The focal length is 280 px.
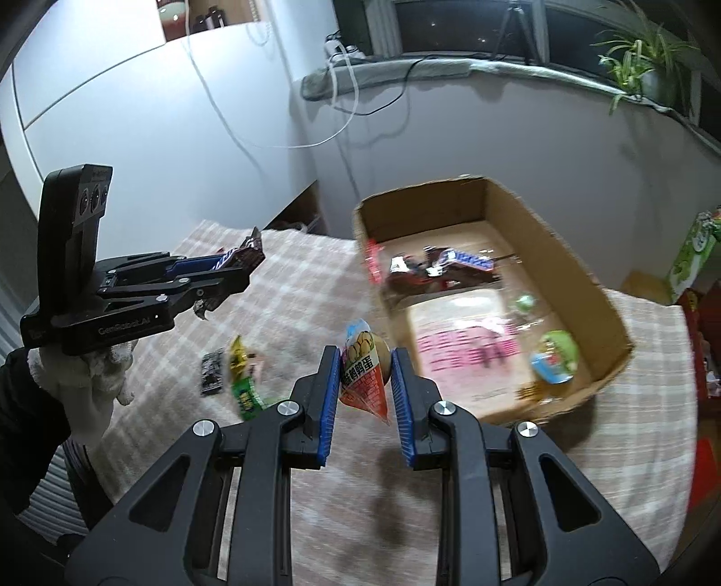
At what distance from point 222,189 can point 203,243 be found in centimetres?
16.7

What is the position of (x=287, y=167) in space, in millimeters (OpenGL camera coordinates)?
(-199, 312, -673)

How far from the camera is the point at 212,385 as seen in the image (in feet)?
0.758

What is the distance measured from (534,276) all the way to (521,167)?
1.296ft

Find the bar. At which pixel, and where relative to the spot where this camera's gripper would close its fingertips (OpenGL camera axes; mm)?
[246, 253], offset (-86, 60, -62)

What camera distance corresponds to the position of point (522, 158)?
48.1 centimetres

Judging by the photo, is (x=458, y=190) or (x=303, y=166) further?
(x=303, y=166)

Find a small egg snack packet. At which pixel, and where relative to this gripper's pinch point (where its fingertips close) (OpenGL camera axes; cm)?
(363, 372), offset (-0.1, 0.2, 2.4)

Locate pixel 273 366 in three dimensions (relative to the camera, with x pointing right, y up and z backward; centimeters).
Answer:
(-8.2, -7.6, -24.2)

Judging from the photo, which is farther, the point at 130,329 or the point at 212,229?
the point at 212,229

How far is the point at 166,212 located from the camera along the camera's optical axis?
1.354 ft

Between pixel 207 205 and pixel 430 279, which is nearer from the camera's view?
pixel 430 279

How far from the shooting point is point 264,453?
2.19 inches

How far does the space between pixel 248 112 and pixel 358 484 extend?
2.246 ft

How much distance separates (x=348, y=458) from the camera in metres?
0.176

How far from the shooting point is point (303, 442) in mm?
67

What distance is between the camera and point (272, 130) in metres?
0.585

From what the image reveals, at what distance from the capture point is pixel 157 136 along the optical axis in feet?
1.123

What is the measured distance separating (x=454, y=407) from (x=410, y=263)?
0.175m

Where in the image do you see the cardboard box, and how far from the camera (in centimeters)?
(600, 293), 15.6 centimeters
